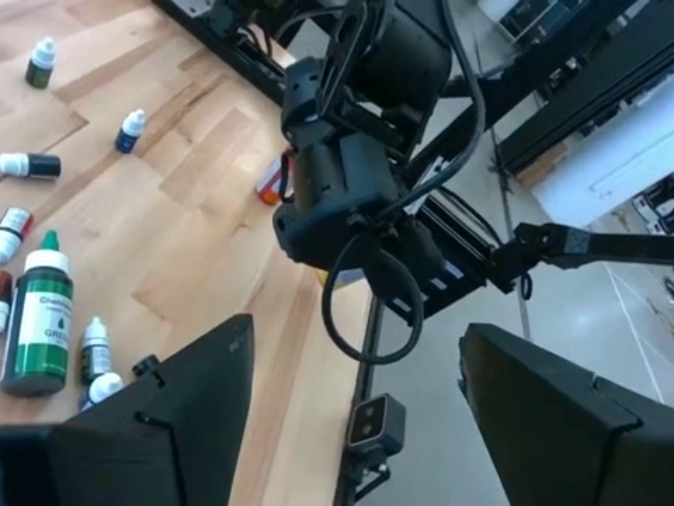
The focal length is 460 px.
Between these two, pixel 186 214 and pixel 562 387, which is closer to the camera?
pixel 562 387

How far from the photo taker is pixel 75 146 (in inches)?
15.91

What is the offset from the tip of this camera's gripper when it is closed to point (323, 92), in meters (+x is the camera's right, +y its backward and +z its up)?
(-0.015, -0.175, 0.121)

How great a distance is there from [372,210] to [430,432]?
1.57m

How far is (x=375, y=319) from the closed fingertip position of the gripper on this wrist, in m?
0.44

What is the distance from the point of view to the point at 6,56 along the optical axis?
407 mm

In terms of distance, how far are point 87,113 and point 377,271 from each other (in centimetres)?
32.5

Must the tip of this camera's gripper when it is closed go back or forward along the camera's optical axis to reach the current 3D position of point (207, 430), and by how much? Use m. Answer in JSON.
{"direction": "back", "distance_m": 0.040}

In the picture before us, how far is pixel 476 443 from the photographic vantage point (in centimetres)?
178.1

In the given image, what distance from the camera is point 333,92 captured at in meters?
0.28

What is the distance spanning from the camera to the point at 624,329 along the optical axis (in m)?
3.36

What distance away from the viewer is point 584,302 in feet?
10.33

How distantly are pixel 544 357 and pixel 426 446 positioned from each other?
65.53 inches

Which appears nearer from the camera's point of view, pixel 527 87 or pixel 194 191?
pixel 194 191

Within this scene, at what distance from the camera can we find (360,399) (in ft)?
1.51

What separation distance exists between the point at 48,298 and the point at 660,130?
411.0 centimetres

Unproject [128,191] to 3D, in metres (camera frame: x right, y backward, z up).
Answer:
(-0.194, -0.415, 0.057)

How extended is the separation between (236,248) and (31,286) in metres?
0.20

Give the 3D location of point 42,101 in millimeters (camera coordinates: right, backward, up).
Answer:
(-271, -407, 139)

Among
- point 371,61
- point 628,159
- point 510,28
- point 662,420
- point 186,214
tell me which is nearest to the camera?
point 662,420

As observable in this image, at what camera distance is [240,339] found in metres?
0.09

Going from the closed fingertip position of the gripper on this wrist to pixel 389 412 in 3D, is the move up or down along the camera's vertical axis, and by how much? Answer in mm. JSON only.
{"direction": "down", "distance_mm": 118}

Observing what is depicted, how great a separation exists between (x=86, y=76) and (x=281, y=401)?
1.249 feet

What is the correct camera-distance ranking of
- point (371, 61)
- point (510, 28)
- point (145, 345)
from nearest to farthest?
1. point (371, 61)
2. point (145, 345)
3. point (510, 28)

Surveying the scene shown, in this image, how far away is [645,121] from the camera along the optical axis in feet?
11.24

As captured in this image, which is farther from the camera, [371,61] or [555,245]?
[555,245]

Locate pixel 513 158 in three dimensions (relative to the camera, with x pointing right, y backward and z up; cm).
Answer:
(143.3, -376.8, 77.3)
